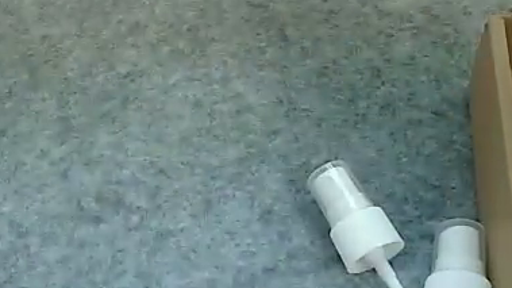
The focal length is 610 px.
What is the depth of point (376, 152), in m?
0.264
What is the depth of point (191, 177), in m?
0.270
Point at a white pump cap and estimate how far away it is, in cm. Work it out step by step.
Pixel: (366, 240)
Opposite edges: (319, 168), (381, 265)
Apparent span = sqrt((381 - 319)^2 + (265 - 168)^2) = 115 px
Real span ≈ 4.5 cm
Distance from the camera = focal length * real span / apparent span = 610 * 4.5 / 115 = 23.9 cm
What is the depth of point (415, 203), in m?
0.249
